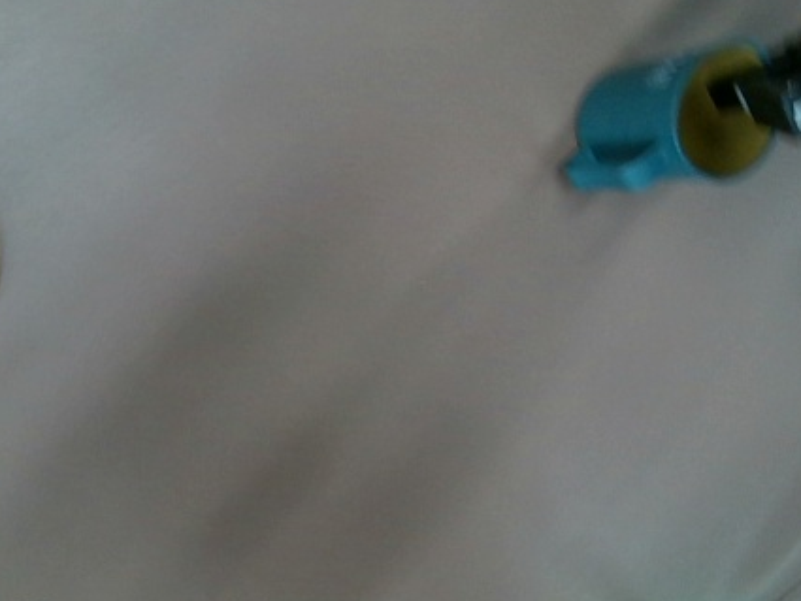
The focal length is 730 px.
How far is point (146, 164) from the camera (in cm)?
41.9
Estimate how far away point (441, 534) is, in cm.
53.6
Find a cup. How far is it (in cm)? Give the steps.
Location: (651, 125)
Opposite edges: (656, 64), (673, 177)
Span in the image = √((673 − 656)² + (177 − 64)²) = 114 px
Actual span ≈ 7.1 cm
Depth = focal length × actual span ÷ span in the image = 730 × 7.1 ÷ 114 = 45.5 cm
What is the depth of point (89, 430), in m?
0.440
